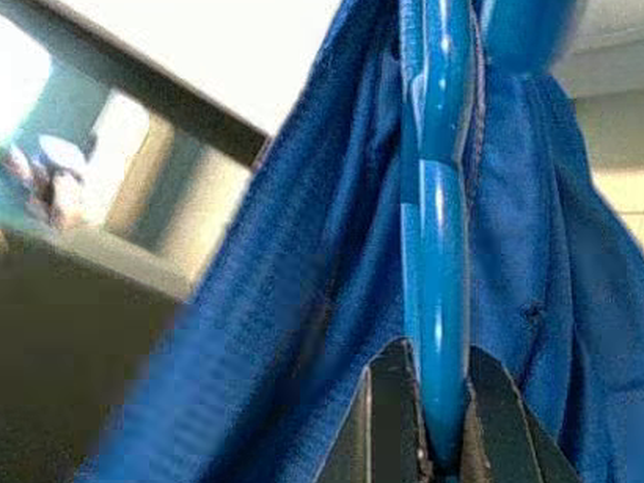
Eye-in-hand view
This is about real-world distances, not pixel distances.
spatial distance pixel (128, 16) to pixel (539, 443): 1022 millimeters.
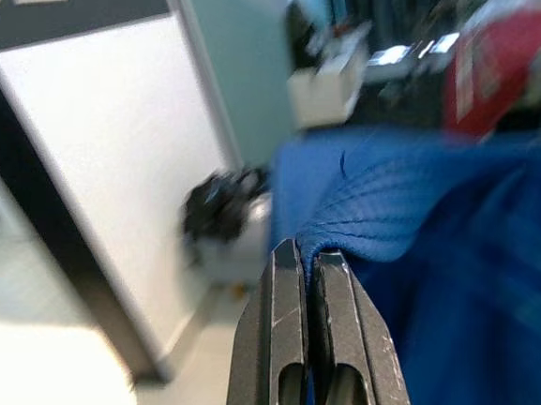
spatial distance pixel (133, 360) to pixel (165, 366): 92 millimeters.
